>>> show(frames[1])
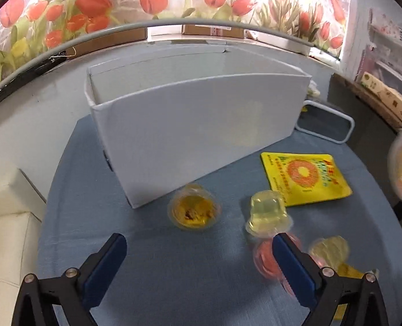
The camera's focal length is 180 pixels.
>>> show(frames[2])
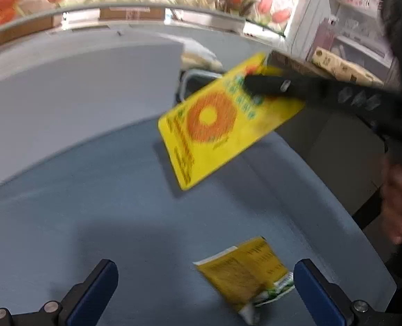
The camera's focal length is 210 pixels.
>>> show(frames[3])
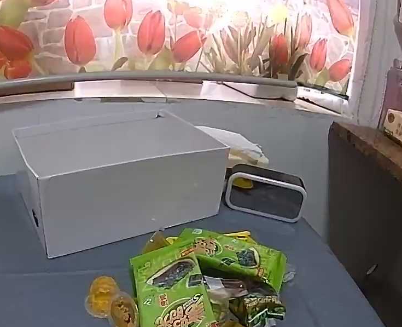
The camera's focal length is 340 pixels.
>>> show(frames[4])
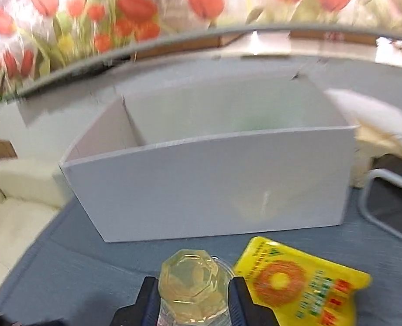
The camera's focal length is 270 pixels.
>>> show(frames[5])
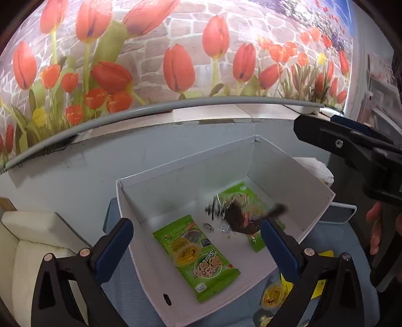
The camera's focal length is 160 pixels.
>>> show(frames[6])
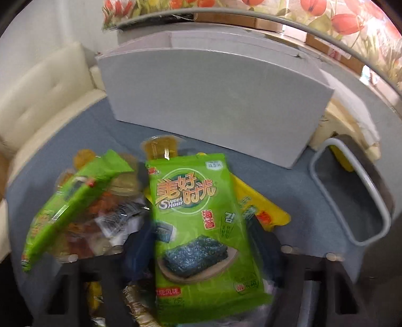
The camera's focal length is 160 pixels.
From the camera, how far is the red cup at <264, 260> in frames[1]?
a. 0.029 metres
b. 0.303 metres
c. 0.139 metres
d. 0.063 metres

c

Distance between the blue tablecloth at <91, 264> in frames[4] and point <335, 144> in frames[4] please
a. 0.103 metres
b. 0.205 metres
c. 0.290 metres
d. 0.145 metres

c

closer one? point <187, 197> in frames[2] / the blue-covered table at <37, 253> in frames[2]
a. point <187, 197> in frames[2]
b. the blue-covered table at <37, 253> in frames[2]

b

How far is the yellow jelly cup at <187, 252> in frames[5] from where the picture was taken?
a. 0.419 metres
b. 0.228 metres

b

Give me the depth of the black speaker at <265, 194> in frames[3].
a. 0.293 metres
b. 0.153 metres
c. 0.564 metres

c

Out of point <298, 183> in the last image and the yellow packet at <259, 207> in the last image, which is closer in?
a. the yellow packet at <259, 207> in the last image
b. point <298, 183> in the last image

a

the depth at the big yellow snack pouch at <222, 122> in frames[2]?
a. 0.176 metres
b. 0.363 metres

a

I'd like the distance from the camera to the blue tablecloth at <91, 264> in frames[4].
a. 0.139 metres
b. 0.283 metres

b

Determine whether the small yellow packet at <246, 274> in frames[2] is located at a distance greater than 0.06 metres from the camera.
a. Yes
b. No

a

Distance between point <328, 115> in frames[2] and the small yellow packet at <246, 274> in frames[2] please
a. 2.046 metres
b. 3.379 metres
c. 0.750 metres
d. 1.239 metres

d

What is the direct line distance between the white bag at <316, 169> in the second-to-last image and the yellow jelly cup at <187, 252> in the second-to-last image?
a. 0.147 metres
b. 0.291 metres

b

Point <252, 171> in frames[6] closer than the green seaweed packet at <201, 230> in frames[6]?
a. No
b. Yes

a

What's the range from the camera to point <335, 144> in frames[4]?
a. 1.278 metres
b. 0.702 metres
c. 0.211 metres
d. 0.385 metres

c

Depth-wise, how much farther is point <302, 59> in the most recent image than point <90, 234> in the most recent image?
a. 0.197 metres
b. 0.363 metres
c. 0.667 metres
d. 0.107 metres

d

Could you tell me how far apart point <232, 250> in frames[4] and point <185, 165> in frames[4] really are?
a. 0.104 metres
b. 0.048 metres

a

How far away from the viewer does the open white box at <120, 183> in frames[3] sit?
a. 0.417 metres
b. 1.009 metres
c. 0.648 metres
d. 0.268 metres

a

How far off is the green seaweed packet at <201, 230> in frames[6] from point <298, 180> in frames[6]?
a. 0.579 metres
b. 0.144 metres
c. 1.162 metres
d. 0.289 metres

b

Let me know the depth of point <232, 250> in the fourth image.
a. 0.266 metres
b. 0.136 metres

a

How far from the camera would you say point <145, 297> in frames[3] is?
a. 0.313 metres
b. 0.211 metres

a

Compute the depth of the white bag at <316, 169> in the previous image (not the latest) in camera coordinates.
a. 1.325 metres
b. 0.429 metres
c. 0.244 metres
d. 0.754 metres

c

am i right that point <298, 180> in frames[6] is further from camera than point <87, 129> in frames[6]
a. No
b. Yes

a

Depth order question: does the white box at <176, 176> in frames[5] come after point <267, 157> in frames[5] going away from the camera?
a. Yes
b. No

b

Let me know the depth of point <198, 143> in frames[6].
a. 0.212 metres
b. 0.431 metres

a

